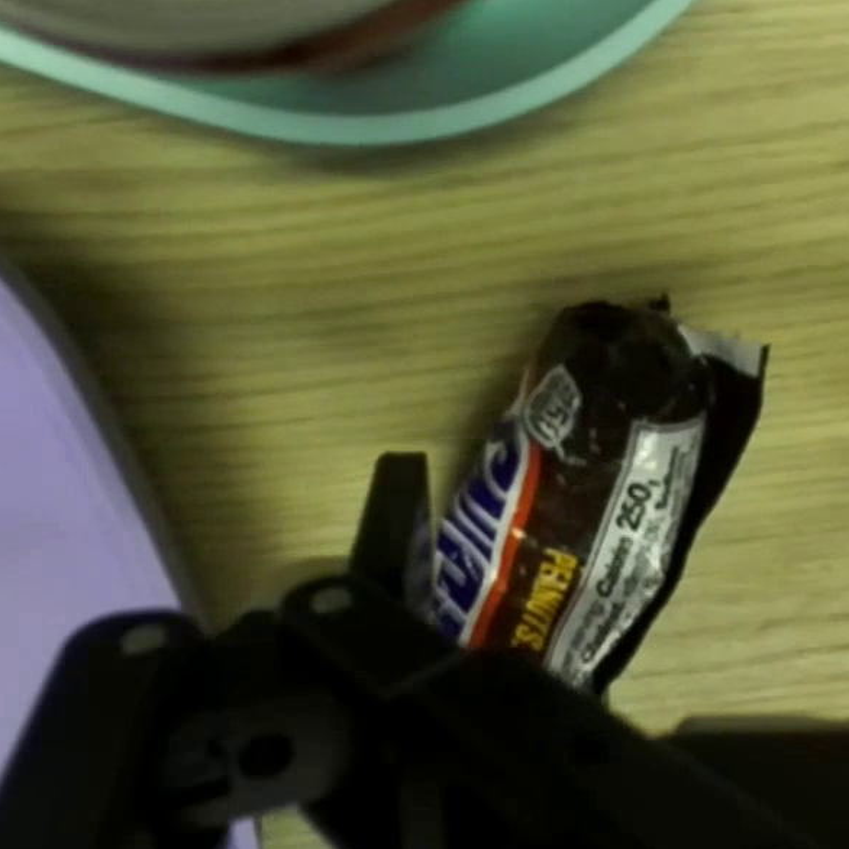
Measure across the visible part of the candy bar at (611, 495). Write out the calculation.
Real size ≈ 3.4 cm
Endpoints: (489, 432), (693, 538)
Apparent size = √((693 − 489)² + (538 − 432)²) = 230 px
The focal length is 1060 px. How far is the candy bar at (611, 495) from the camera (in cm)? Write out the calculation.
Distance = focal length × real size ÷ apparent size = 1060 × 3.4 ÷ 230 = 15.7 cm
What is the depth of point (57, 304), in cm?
16.8
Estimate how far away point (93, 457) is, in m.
0.15
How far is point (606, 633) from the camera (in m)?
0.16
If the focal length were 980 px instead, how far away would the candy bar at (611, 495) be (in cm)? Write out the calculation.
Distance = focal length × real size ÷ apparent size = 980 × 3.4 ÷ 230 = 14.5 cm
